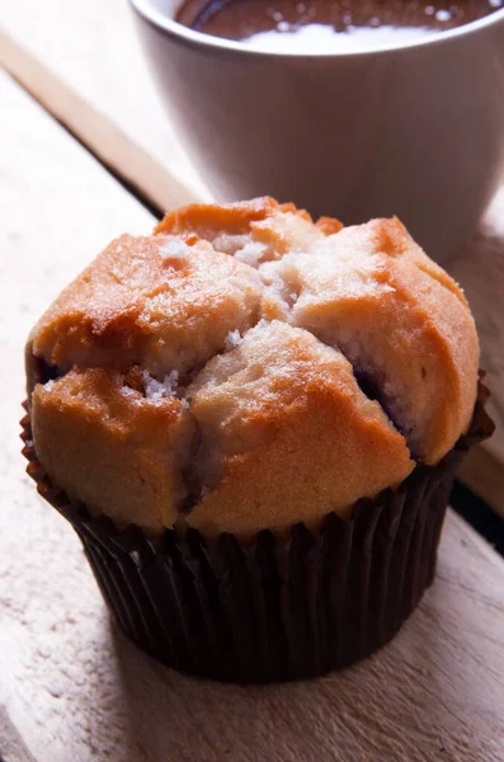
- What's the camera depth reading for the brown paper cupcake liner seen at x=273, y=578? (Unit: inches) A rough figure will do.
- 8 inches
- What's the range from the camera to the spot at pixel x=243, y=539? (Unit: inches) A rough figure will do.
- 8 inches
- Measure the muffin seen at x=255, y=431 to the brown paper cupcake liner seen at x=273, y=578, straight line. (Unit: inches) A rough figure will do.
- 1 inch
